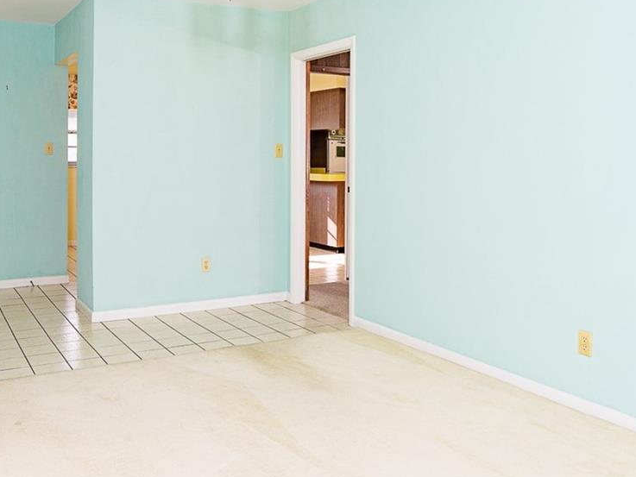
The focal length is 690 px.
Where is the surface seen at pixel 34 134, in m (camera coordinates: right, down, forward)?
(-2.78, -1.03, 6.50)

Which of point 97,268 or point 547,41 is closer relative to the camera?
point 547,41

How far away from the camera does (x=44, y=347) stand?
453 centimetres

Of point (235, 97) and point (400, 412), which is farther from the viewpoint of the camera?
point (235, 97)

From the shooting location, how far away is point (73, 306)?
5754mm

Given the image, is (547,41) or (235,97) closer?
(547,41)

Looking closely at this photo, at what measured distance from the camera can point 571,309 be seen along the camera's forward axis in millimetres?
3645

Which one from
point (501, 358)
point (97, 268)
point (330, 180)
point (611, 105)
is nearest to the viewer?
point (611, 105)

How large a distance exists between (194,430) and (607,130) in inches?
95.7

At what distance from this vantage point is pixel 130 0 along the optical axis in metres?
5.08

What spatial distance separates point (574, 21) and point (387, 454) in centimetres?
229

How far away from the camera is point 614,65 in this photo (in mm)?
3335

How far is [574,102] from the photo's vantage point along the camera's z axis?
11.6 feet

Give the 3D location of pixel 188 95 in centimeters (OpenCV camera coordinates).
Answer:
(-106, -117, 545)

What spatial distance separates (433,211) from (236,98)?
6.94 ft

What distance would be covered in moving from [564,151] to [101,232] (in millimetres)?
3321

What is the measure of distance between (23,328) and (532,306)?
354 centimetres

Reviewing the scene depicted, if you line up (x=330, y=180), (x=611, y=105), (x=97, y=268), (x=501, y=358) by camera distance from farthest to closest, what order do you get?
(x=330, y=180), (x=97, y=268), (x=501, y=358), (x=611, y=105)

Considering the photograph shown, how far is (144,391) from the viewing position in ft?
12.3

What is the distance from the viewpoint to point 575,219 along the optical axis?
3595 mm

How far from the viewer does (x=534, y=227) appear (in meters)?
3.81

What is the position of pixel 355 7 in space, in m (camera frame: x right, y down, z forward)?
(0.27, -1.73, 5.01)

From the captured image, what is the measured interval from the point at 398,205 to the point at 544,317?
1.35m
